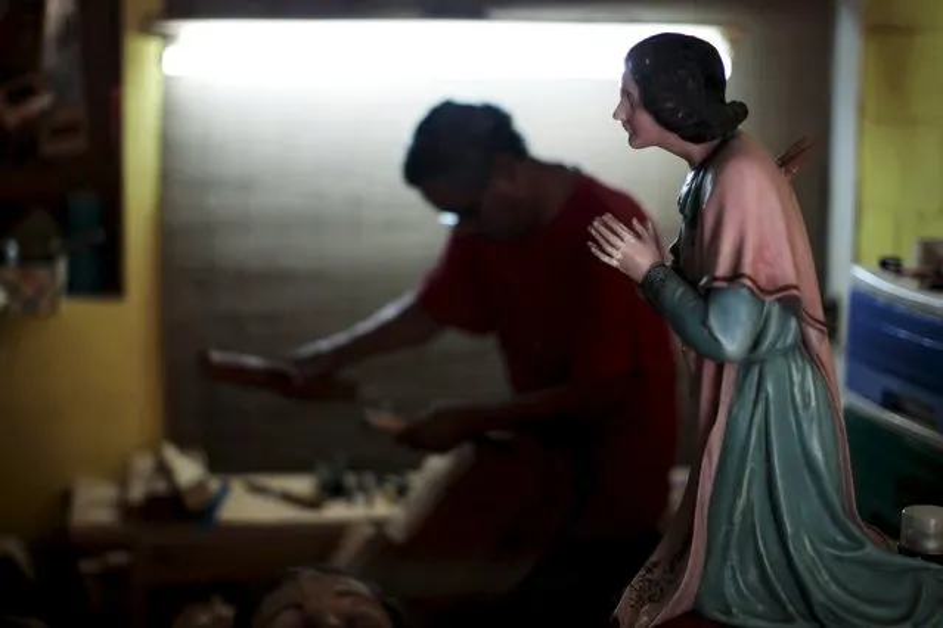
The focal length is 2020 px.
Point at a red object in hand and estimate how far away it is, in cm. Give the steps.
Location: (272, 376)
Opposite edges: (199, 360), (356, 397)
Size in the image = sqrt((356 - 199)**2 + (397 - 360)**2) = 161 px
True size ~ 32.2 cm
Depth = focal length * true size / size in the image = 2020 * 32.2 / 161 = 404.0 cm
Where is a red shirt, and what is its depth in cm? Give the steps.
Location: (573, 342)
Opposite edges: (517, 242), (664, 507)
Size in the image = sqrt((664 - 517)**2 + (507 - 242)**2) = 303 px
True size ~ 59.3 cm
Depth = focal length * true size / size in the image = 2020 * 59.3 / 303 = 395.3 cm
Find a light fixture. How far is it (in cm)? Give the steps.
Location: (410, 50)
Opposite edges: (163, 59), (729, 46)
Size in the image = sqrt((729 - 163)**2 + (59 - 46)**2) = 566 px
True size ~ 111.4 cm
Depth = focal length * true size / size in the image = 2020 * 111.4 / 566 = 397.6 cm
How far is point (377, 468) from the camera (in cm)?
408.5
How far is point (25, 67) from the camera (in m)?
3.938
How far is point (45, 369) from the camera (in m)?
3.985
